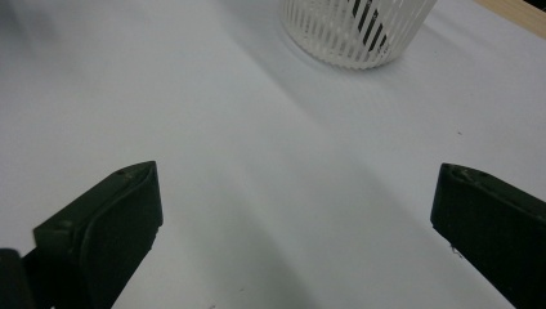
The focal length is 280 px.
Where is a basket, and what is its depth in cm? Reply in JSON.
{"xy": [353, 30], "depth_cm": 20.4}
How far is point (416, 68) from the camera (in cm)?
24.9
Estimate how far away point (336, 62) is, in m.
0.24
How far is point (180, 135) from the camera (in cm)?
20.7
